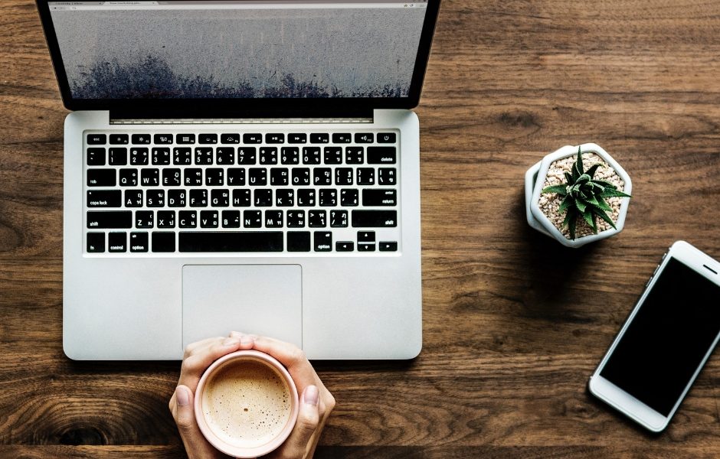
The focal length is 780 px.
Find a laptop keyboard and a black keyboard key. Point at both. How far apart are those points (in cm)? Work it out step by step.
Laptop keyboard: at (242, 193), depth ≈ 68.1 cm
Black keyboard key: at (230, 242), depth ≈ 68.4 cm
Gap in the image plane ≈ 4.4 cm
Depth gap = 68.4 − 68.1 = 0.3 cm
Distance = √(gap in the image plane² + depth gap²) = √(4.4² + 0.3²) = 4.4 cm
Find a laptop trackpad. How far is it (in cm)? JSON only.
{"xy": [242, 301], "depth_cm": 68.9}
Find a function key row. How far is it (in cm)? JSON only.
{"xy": [236, 139], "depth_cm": 68.5}
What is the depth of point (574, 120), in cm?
72.0
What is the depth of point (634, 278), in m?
0.715
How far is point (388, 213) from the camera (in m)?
0.682
